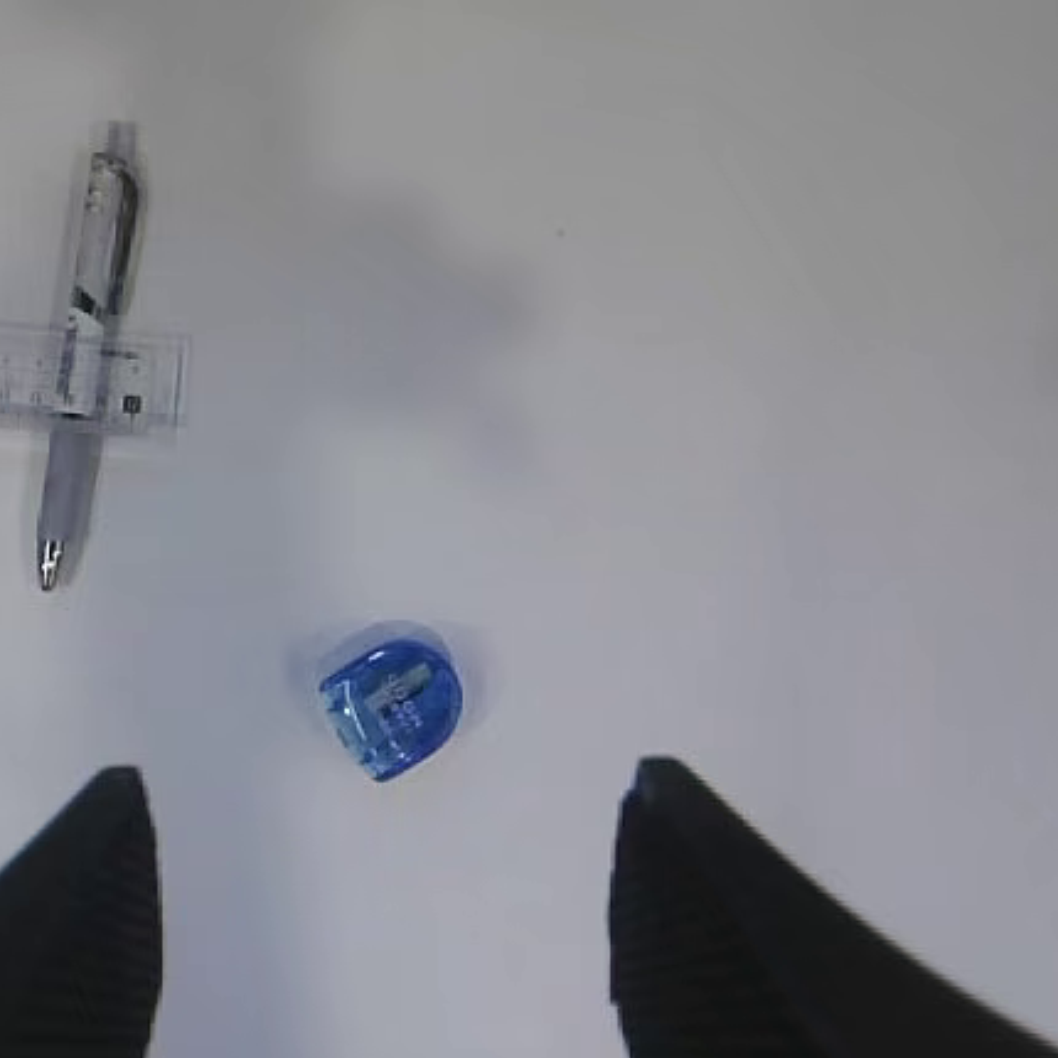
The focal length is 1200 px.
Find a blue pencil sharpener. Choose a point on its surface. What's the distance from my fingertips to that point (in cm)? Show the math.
Where the fingertips would meet: pixel (377, 797), depth ≈ 12.1 cm
Blue pencil sharpener: pixel (392, 702), depth ≈ 36.2 cm
Ahead = object depth - fingertip depth = 36.2 - 12.1 = 24.1 cm
Right of the fingertips ≈ 0.2 cm
Down from the fingertips ≈ 2.2 cm
Distance = √(ahead² + right² + down²) = √(24.1² + 0.2² + 2.2²) = 24.2 cm
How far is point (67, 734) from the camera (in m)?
0.38
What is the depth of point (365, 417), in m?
0.39
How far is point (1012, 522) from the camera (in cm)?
37.7
